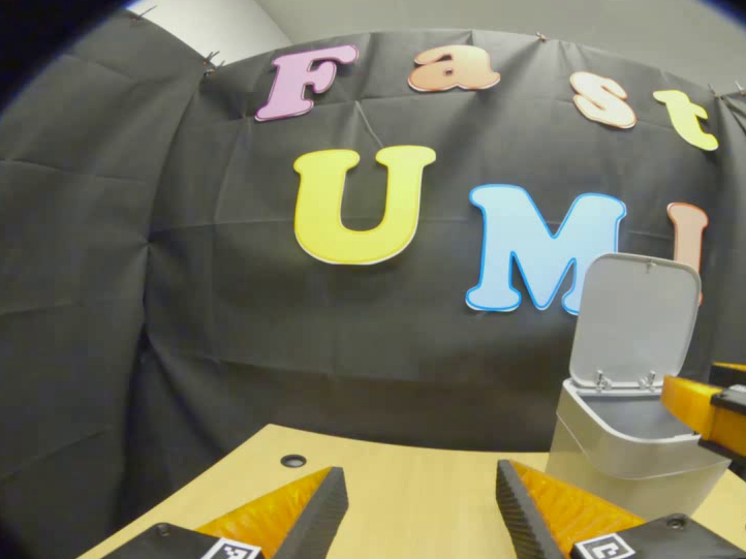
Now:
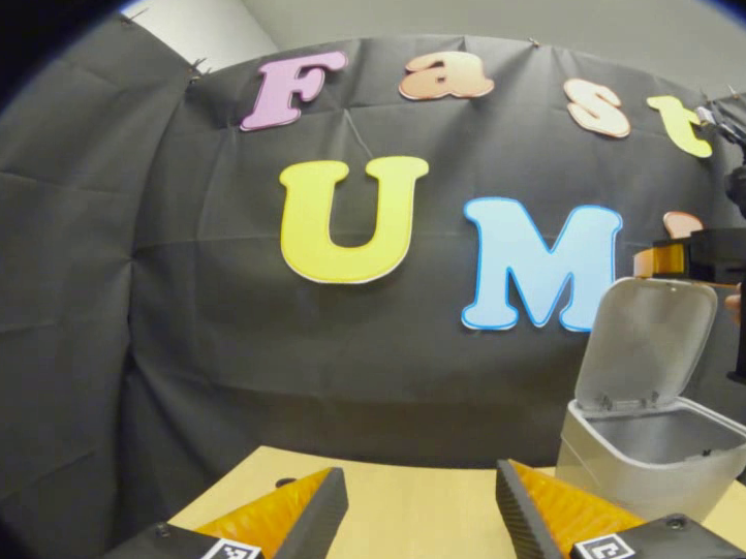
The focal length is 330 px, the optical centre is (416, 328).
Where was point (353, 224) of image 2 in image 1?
[363, 209]
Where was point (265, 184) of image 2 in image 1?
[279, 171]
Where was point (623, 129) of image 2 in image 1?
[629, 121]
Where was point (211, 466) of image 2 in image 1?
[219, 442]
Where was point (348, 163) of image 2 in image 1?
[359, 152]
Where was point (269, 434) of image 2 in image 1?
[278, 412]
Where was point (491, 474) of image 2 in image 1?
[491, 462]
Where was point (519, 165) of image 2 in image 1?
[524, 154]
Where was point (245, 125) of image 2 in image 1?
[260, 116]
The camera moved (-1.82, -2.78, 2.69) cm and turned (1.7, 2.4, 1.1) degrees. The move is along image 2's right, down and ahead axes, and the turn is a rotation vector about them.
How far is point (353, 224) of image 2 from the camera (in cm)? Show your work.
Same point in image 1: (363, 209)
Lens distortion: too large to triangulate
Depth ≈ 71.7 cm
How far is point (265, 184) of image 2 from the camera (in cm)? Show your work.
Same point in image 1: (279, 171)
Lens distortion: too large to triangulate
Depth ≈ 69.4 cm
